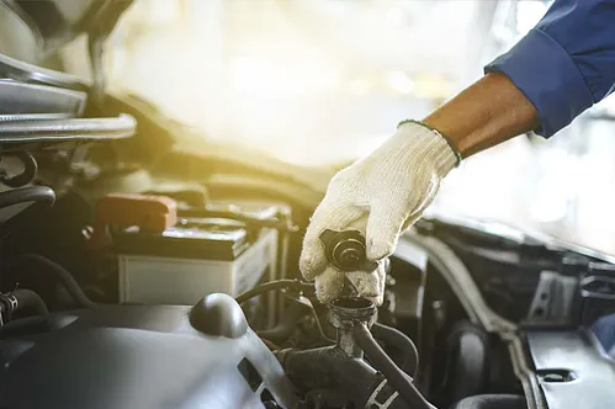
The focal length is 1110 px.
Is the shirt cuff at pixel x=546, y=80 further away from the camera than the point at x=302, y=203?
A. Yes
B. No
B
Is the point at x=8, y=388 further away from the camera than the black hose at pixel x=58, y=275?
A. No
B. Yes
A
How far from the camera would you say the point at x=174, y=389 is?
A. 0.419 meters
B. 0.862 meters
B
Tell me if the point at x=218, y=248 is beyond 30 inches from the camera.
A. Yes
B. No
A
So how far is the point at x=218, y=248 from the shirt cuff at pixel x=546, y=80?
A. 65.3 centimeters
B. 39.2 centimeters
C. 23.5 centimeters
B
